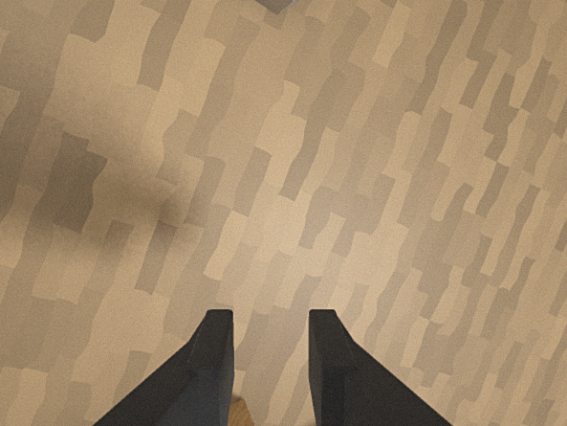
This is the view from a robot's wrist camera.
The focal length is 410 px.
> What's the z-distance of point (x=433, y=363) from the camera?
Roughly 24.2 centimeters.
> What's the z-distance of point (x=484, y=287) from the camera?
Roughly 24.4 centimeters.
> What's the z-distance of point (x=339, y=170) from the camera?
Roughly 19.9 centimeters.
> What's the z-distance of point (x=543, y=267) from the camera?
Roughly 25.7 centimeters.
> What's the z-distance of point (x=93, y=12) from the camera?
Roughly 15.1 centimeters.
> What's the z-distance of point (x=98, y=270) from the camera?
Roughly 17.0 centimeters.
